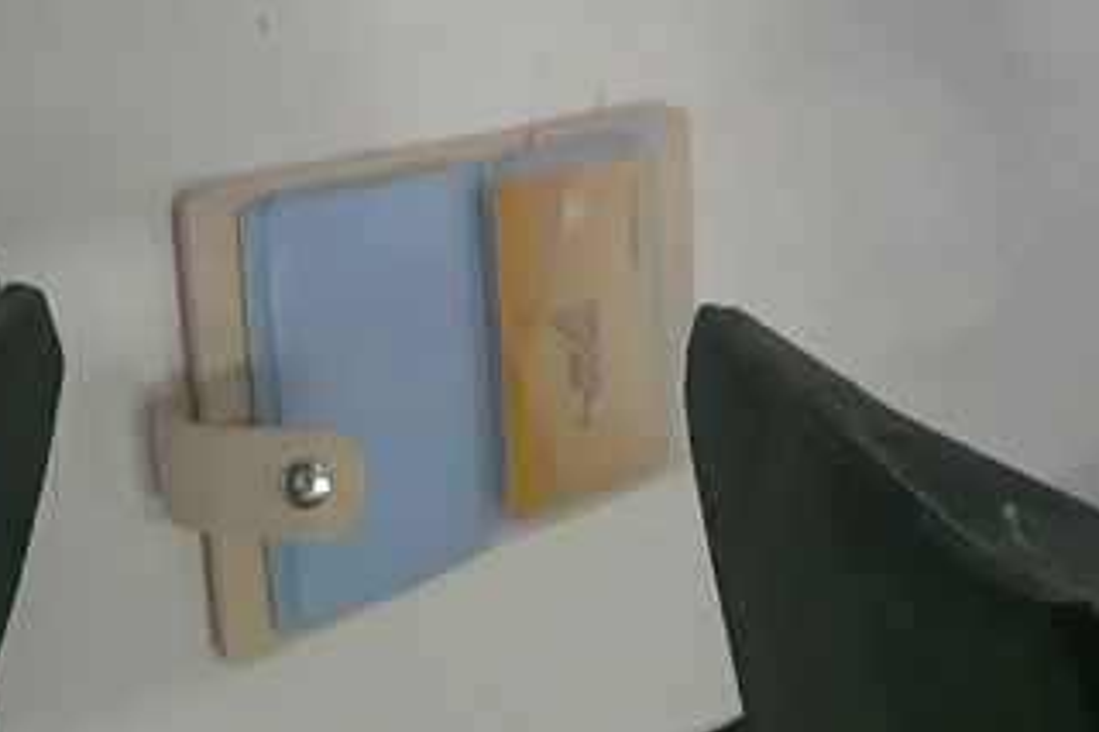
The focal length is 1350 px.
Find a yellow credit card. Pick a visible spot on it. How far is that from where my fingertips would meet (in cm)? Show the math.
Where the fingertips would meet: at (365, 321), depth ≈ 15.0 cm
Yellow credit card: at (578, 228), depth ≈ 34.2 cm
Forward = object depth - fingertip depth = 34.2 - 15.0 = 19.2 cm
Right of the fingertips ≈ 4.8 cm
Down from the fingertips ≈ -0.3 cm
Total distance = √(forward² + right² + down²) = √(19.2² + 4.8² + (-0.3)²) = 19.8 cm
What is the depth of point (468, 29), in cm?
32.3
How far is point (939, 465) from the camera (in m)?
0.095
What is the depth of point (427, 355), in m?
0.314
